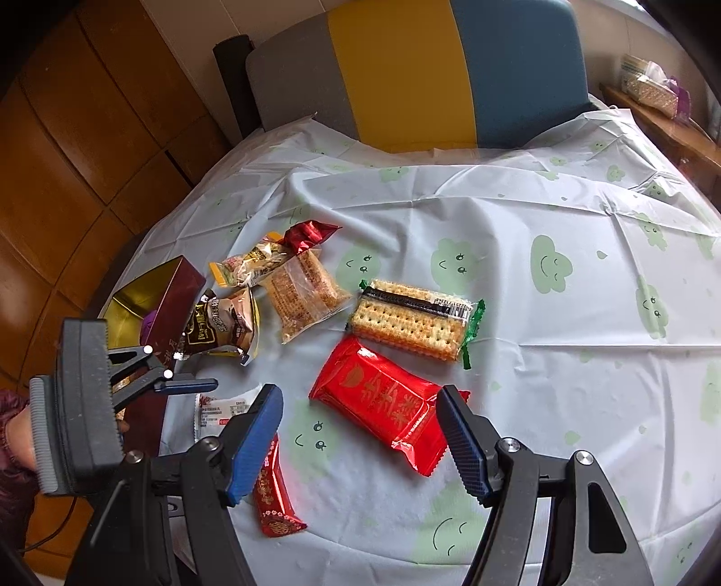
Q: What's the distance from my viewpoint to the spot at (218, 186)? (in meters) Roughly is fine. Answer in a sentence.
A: I'd say 0.51 metres.
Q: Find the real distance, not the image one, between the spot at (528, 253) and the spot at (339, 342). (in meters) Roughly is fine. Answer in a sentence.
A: They're about 0.19 metres apart.
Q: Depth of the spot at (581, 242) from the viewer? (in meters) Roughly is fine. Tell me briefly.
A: 0.20 metres or so.
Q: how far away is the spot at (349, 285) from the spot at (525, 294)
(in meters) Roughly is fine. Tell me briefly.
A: Straight line: 0.16 metres.
